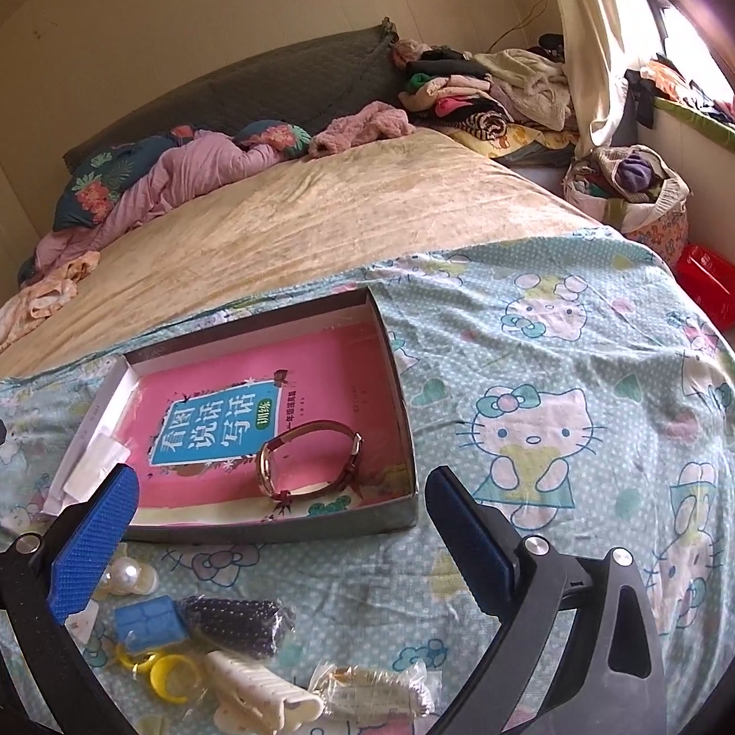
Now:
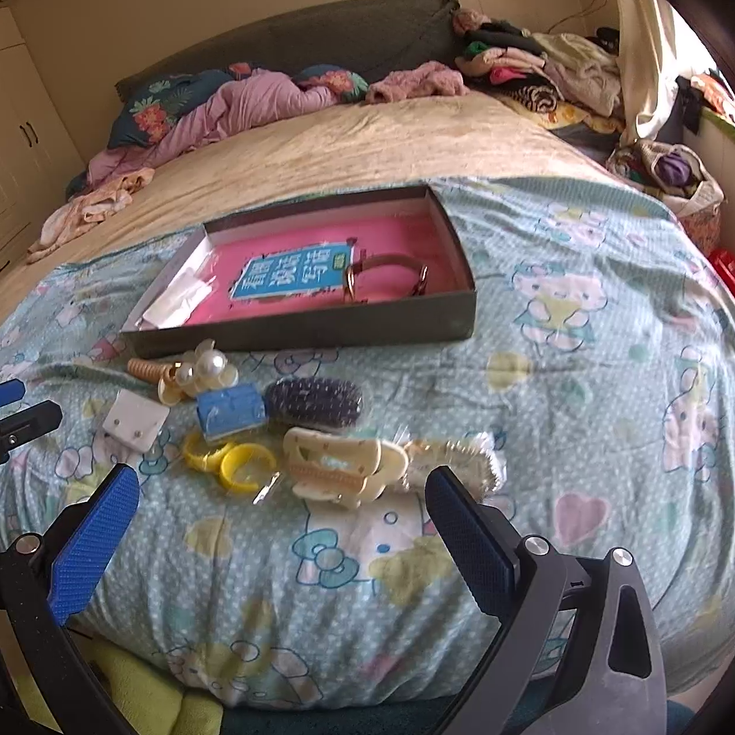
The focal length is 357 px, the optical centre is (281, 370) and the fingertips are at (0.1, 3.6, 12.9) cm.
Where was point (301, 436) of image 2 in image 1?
[217, 668]
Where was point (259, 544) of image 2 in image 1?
out of view
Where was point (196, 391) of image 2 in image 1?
[119, 592]
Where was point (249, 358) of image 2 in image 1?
[167, 555]
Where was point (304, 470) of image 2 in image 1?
[225, 695]
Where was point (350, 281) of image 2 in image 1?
[264, 466]
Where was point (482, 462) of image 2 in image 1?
[412, 693]
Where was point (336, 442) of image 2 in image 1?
[246, 691]
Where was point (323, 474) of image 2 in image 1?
[241, 708]
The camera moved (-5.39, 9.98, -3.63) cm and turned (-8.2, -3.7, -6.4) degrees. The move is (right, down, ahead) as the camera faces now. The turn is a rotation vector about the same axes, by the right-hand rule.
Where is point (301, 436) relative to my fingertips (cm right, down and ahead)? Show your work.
Same point in image 1: (217, 668)
Lens distortion: too large to triangulate
Depth by eye ≈ 20.6 cm
Right of the camera = (x − centre x) × depth / focal length = (301 − 281) × 20.6 / 357 = 1.2 cm
Down from the camera = (y − centre y) × depth / focal length = (436 − 370) × 20.6 / 357 = 3.8 cm
Offset = (right, down, depth) − fingertips = (1.2, 3.8, 20.6) − (0.1, 3.6, 12.9) = (1.1, 0.2, 7.7) cm
Would closing now pinch that exact spot? no
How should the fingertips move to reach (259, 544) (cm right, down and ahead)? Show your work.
Same point in image 1: out of view, so can't triangulate
Depth by eye ≈ 19.0 cm
Right of the camera ≈ -1.3 cm
Down from the camera ≈ 10.1 cm
Offset = (right, down, depth) − fingertips = (-1.3, 10.1, 19.0) − (0.1, 3.6, 12.9) = (-1.4, 6.5, 6.1) cm
Would closing now pinch that exact spot? no
